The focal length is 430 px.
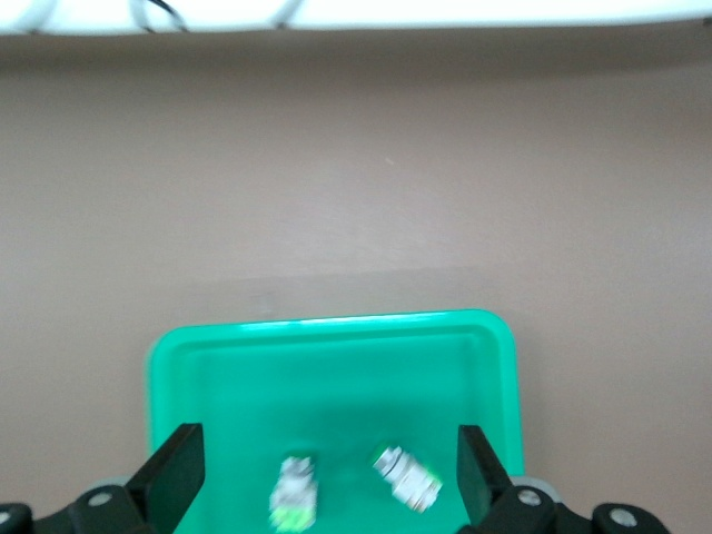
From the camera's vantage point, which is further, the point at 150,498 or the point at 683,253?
the point at 683,253

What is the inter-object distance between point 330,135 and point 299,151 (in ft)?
0.11

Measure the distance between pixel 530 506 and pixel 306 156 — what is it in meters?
0.37

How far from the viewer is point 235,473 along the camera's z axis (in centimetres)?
41.8

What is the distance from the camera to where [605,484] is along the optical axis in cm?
42.0

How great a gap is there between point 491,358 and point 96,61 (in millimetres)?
483

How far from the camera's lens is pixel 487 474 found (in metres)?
0.12

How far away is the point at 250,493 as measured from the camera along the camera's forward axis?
0.42 m

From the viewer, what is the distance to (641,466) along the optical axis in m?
0.42

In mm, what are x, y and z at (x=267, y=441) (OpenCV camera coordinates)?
(-90, 165, 419)

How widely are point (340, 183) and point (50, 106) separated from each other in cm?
29.6

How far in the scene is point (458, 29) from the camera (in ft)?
1.40

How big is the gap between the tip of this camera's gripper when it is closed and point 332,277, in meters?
0.26

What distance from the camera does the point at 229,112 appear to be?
422 millimetres

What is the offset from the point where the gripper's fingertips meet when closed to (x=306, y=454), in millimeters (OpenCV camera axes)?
(-41, 116, 255)

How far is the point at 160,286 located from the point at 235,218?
9.8 centimetres

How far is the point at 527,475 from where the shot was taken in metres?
0.42

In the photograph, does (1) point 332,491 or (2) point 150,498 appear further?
(1) point 332,491

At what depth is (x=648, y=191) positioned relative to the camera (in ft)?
1.39

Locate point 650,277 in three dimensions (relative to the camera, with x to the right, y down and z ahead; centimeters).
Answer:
(28.8, 0.6, 42.3)

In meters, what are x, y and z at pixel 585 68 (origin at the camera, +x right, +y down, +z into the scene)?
(0.225, -0.203, 0.425)

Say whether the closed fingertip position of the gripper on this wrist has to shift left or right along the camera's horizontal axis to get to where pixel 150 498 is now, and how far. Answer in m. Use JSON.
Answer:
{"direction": "left", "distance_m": 0.045}

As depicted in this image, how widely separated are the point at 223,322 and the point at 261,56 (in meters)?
0.26

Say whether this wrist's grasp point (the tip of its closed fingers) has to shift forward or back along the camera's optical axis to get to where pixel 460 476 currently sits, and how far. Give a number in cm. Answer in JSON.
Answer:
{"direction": "back", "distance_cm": 1.8}
